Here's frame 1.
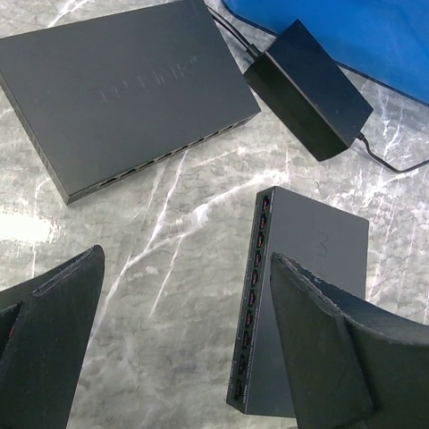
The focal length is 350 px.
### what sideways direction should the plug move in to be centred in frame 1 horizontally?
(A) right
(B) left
(B) left

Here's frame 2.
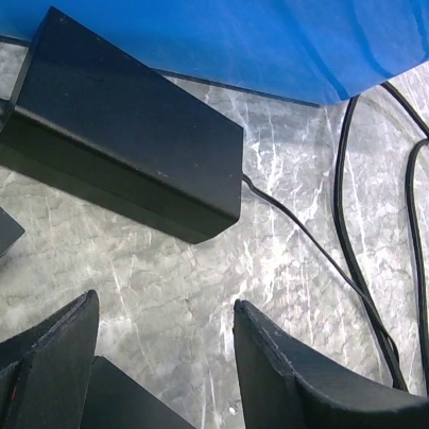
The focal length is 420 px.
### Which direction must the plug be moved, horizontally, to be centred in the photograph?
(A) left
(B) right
(B) right

